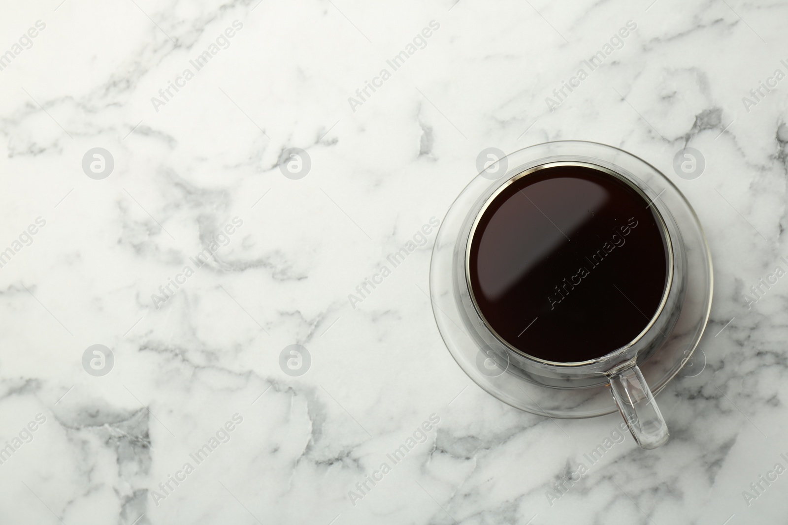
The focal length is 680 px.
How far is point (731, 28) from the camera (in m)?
0.34
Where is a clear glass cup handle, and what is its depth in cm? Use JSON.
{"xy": [638, 408], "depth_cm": 29.8}
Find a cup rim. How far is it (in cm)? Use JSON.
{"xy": [661, 228], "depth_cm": 29.2}
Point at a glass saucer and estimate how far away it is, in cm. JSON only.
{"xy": [583, 396], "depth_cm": 33.6}
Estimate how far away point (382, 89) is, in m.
0.36
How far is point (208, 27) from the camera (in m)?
0.38
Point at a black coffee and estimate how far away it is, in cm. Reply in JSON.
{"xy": [568, 263], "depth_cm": 28.8}
